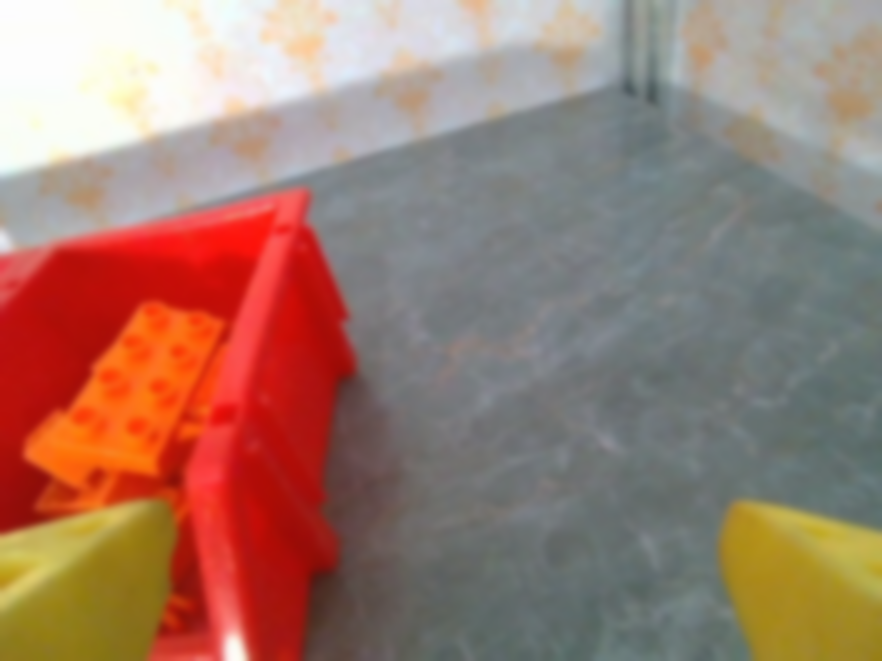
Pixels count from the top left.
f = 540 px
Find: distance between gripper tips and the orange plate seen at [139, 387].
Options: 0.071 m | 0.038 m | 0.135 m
0.135 m
